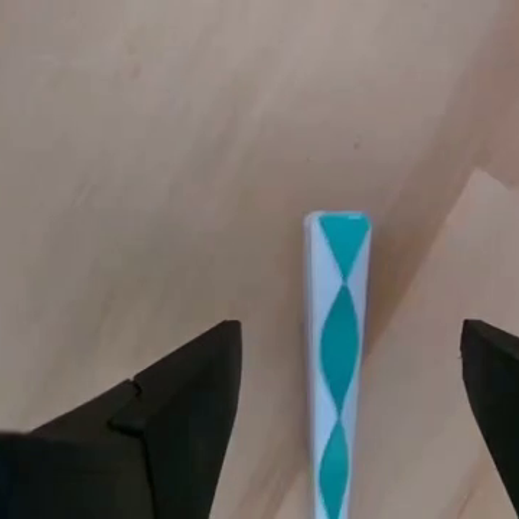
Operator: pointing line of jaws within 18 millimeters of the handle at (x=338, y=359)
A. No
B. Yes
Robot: B.
